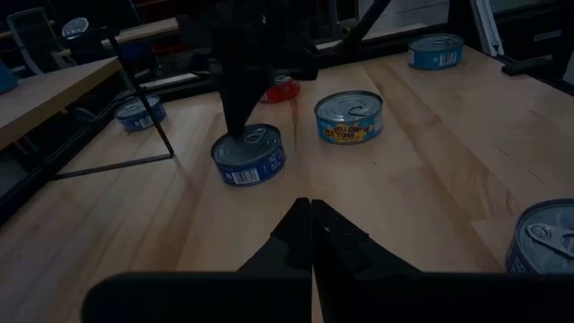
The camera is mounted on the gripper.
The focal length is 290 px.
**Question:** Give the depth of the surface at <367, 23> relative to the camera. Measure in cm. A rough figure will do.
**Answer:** about 54 cm

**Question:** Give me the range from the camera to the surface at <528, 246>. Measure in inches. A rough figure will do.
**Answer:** about 7 in

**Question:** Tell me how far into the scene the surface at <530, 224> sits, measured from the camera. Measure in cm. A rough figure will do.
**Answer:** about 18 cm

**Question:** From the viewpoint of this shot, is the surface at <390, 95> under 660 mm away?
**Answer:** yes

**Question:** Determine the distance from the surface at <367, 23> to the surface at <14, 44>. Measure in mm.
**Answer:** about 3127 mm

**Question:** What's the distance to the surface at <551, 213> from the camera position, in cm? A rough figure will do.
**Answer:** about 19 cm

